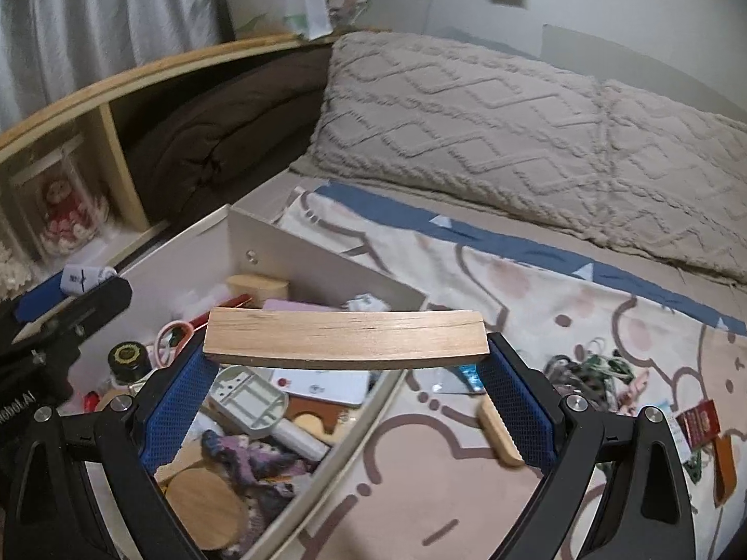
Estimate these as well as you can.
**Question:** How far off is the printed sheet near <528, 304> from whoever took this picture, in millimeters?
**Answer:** roughly 366 millimeters

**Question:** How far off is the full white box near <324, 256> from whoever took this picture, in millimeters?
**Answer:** roughly 314 millimeters

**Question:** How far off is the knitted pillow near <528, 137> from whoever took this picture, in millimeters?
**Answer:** roughly 528 millimeters

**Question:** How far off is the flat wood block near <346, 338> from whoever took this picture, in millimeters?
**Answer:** roughly 101 millimeters

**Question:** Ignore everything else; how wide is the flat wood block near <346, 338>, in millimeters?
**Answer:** roughly 19 millimeters

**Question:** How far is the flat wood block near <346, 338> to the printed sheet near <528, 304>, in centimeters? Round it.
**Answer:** roughly 36 centimeters

